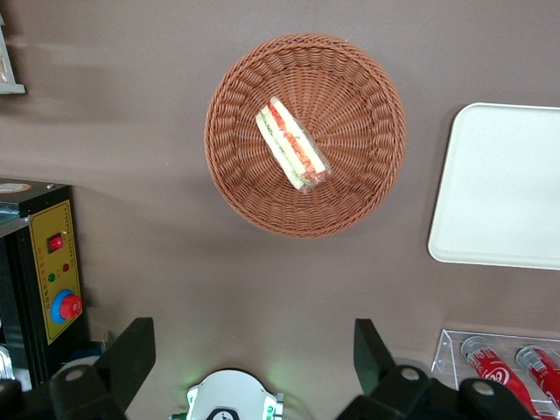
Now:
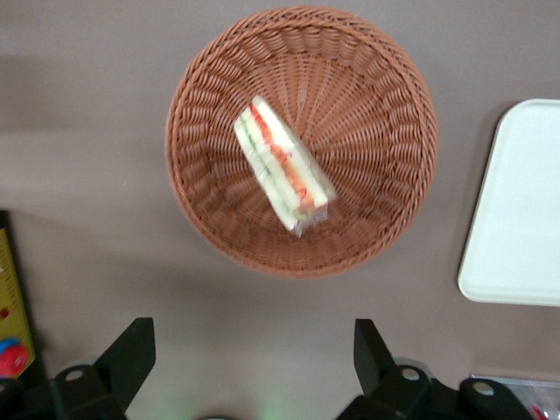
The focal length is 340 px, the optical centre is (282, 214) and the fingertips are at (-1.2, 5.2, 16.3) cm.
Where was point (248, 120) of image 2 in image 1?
[266, 114]
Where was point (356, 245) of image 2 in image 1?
[347, 212]
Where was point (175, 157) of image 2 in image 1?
[211, 140]
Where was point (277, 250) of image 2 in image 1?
[286, 216]
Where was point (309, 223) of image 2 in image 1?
[311, 186]
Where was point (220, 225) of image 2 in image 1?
[242, 195]
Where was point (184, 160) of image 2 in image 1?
[217, 144]
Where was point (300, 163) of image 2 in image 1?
[305, 143]
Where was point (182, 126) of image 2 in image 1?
[217, 118]
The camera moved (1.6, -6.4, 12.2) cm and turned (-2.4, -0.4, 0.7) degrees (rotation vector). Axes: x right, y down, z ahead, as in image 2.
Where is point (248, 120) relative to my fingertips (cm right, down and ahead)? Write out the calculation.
Same point in image 1: (266, 114)
Lens distortion: small
With the camera's turn undone = (266, 114) rotated by (2.4, 0.4, -0.7) degrees = (267, 99)
Parallax in y = 99 - 120 = -21 px
Pixels from centre = 99 - 214 = -115 px
Depth = (focal length * move down - pixels from centre * move ahead) / parallax = (340 * (-6.4) - (-115) * 12.2) / (-21) = (-2176 - (-1403)) / (-21) = -773 / (-21) = 36.8 cm
Right of the camera = (x - centre x) * depth / focal length = (248 - 282) * 36.8 / 340 = -3.7 cm
Down from the camera = (y - centre y) * depth / focal length = (120 - 214) * 36.8 / 340 = -10.2 cm
Offset = (right, down, depth) - fingertips = (-3.7, -10.2, 36.8) - (-1.2, 5.2, 16.3) = (-2.5, -15.4, 20.5) cm
Is that point where the fingertips would close? no
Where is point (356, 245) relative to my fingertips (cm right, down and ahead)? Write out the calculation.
Same point in image 1: (347, 212)
Lens distortion: small
With the camera's turn undone = (347, 212) rotated by (2.4, 0.4, -0.7) degrees = (349, 197)
Parallax in y = 197 - 245 = -48 px
Pixels from centre = 197 - 214 = -17 px
Depth = (focal length * move down - pixels from centre * move ahead) / parallax = (340 * (-6.4) - (-17) * 12.2) / (-48) = (-2176 - (-207.4)) / (-48) = -1968.6 / (-48) = 41.0 cm
Right of the camera = (x - centre x) * depth / focal length = (356 - 282) * 41.0 / 340 = 8.9 cm
Down from the camera = (y - centre y) * depth / focal length = (245 - 214) * 41.0 / 340 = 3.7 cm
Offset = (right, down, depth) - fingertips = (8.9, 3.7, 41.0) - (-1.2, 5.2, 16.3) = (10.1, -1.5, 24.7) cm
Is that point where the fingertips would close? no
